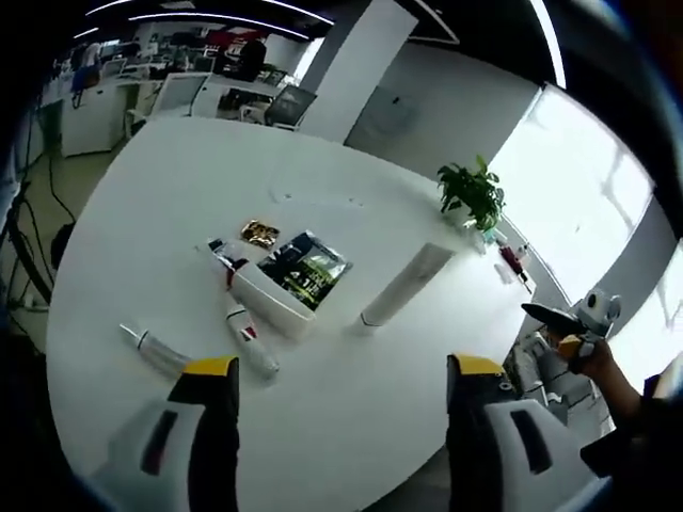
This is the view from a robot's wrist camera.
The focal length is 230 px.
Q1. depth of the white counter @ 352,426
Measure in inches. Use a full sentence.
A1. The camera sees the white counter @ 352,426 at a depth of 8.8 inches.

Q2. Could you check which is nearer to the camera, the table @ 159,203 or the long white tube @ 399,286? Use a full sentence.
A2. Comparing the table @ 159,203 with the long white tube @ 399,286, the nearer to the camera is the long white tube.

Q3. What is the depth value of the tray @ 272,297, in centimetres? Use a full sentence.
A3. From the viewpoint of this photo, the tray @ 272,297 is 26.9 centimetres away.

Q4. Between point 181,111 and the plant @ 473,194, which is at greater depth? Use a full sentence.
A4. Comparing how far point 181,111 and the plant @ 473,194 are from the camera, the farther is point 181,111.

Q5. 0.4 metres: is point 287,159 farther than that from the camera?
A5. Yes.

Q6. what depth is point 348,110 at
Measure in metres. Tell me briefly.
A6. The range from the camera to point 348,110 is 2.513 metres.

